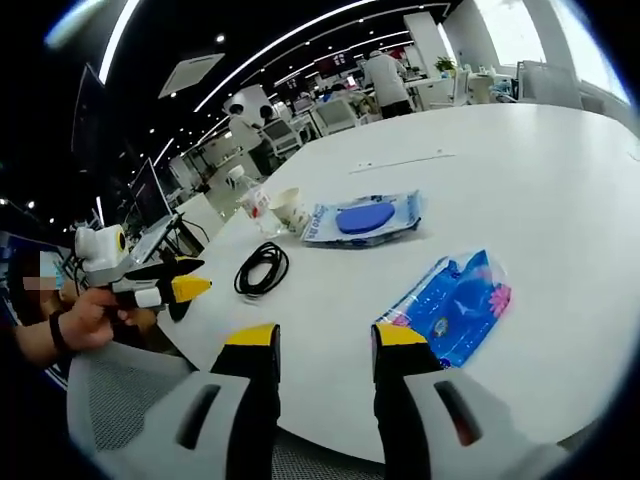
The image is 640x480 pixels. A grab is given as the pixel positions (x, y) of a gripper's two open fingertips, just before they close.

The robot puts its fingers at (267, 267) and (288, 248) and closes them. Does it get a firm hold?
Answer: Yes

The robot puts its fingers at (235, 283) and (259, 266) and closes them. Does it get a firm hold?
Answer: Yes

